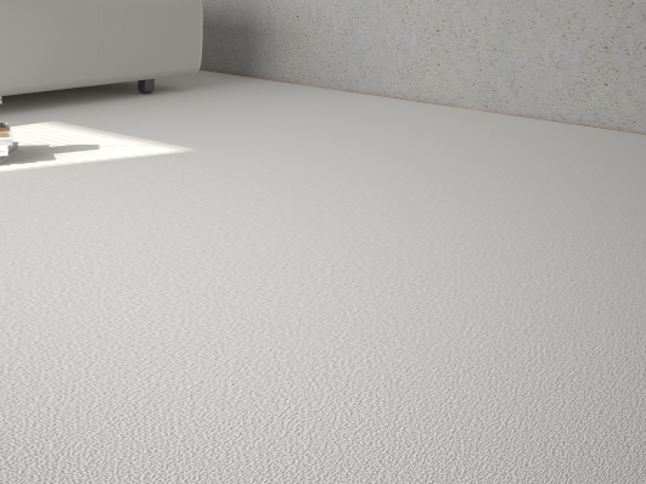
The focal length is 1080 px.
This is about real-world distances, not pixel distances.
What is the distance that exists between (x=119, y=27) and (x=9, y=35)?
0.61m

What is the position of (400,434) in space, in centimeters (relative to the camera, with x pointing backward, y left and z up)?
(-182, -13, -32)

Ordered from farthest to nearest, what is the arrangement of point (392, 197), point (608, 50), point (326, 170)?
point (608, 50)
point (326, 170)
point (392, 197)

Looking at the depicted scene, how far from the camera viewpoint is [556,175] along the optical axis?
381 cm

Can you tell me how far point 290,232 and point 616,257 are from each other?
2.87ft

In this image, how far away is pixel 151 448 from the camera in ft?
5.73

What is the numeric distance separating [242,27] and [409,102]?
1.21 metres

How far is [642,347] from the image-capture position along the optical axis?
7.35 ft

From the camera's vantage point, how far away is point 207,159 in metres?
3.83

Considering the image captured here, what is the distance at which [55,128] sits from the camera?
14.1 feet

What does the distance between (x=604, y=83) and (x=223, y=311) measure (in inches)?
117

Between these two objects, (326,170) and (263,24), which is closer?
(326,170)

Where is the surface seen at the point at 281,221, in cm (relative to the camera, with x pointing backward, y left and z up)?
(-307, 12, 6)

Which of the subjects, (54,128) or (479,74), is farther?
(479,74)

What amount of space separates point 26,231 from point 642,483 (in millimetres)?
1782

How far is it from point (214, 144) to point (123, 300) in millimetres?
1789

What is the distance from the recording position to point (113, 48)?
4.87 meters

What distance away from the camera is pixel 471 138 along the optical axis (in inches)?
175

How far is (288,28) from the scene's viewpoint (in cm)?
577

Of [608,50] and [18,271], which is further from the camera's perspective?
[608,50]

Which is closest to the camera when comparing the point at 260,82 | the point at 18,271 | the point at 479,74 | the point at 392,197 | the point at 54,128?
the point at 18,271

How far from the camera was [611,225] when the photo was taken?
3.17 metres

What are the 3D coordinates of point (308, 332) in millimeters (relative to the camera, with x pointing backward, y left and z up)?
(-2250, 29, -184)
